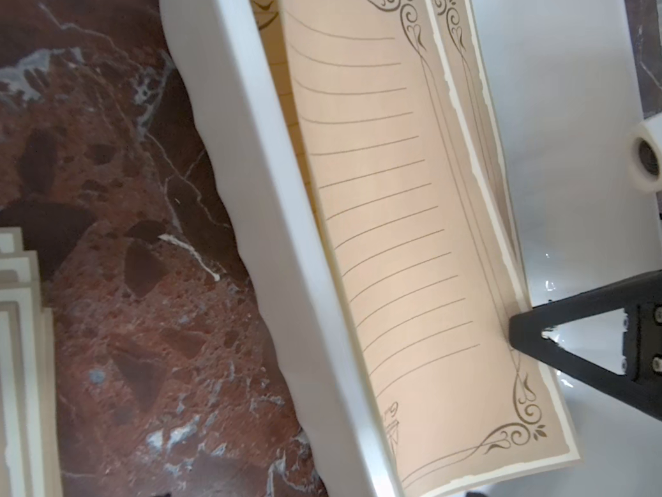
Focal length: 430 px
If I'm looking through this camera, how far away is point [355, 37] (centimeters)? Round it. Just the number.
21
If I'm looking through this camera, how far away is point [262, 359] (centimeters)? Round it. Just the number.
17
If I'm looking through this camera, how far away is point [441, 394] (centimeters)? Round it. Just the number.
23
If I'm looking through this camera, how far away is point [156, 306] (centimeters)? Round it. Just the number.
15
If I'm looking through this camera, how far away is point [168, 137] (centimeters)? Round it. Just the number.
16
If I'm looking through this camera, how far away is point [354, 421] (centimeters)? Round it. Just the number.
11
